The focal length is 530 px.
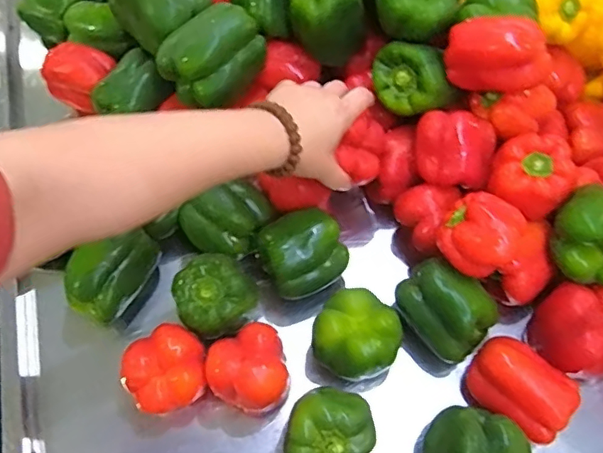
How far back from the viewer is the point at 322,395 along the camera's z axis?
465 mm

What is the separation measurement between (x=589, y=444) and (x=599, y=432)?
0.061 ft

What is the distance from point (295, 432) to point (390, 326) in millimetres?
131

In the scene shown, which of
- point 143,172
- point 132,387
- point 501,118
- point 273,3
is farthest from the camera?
point 273,3

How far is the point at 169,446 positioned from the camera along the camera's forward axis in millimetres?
516

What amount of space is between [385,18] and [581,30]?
10.18 inches

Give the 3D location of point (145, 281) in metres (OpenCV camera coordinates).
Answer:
(-0.170, 0.060, 0.578)

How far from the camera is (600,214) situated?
1.579ft

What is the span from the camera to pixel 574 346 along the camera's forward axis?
18.70 inches

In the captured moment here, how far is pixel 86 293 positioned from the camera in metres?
0.525

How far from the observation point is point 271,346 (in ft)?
1.554

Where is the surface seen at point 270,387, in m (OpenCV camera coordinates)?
(-0.027, 0.141, 0.462)

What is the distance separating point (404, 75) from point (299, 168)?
0.176m

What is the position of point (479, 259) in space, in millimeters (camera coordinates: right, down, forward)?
(158, 30, 466)

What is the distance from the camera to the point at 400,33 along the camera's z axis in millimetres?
550

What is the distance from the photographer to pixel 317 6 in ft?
1.922

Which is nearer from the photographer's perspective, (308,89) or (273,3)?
(308,89)

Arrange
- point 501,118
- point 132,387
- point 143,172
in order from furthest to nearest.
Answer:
1. point 501,118
2. point 132,387
3. point 143,172

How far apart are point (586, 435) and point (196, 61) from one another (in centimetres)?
55.4

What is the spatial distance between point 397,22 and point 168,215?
315 millimetres

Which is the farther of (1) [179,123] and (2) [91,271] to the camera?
(2) [91,271]

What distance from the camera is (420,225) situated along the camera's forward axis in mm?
548

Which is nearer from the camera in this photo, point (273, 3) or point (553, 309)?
point (553, 309)
